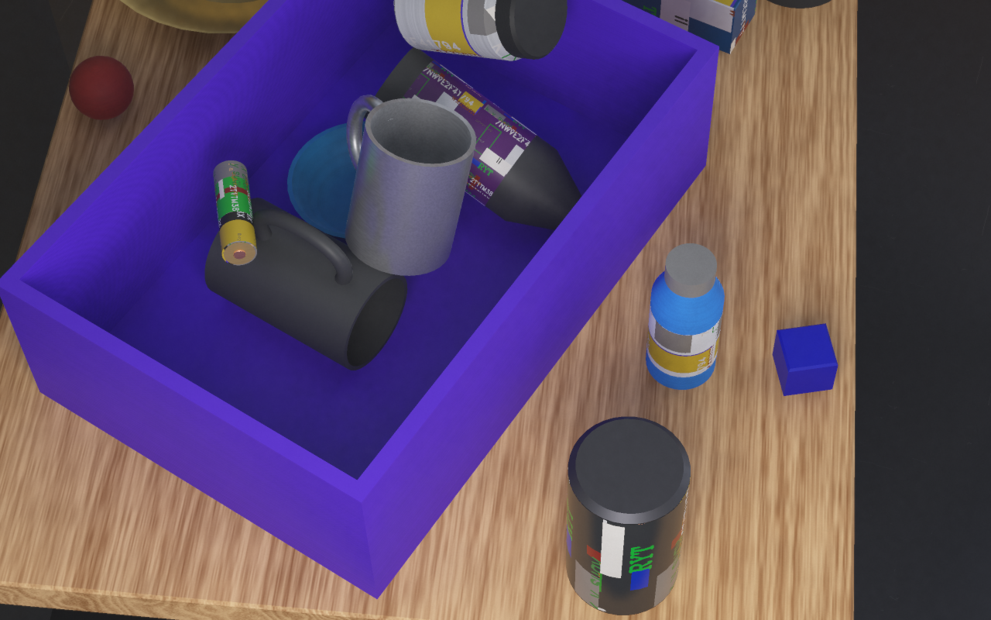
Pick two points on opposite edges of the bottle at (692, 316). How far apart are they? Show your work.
Physical size ≈ 4.2 cm
Edges: (650, 312), (720, 320)
Size in the image = √((720 − 650)² + (320 − 312)²) = 70 px
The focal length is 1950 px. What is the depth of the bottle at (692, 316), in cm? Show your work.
Depth = focal length × physical size / size in the image = 1950 × 4.2 / 70 = 117.0 cm
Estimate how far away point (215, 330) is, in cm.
123.9
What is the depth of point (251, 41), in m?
1.223
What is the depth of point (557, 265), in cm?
113.5
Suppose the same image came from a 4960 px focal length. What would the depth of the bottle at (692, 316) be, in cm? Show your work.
Depth = focal length × physical size / size in the image = 4960 × 4.2 / 70 = 297.6 cm
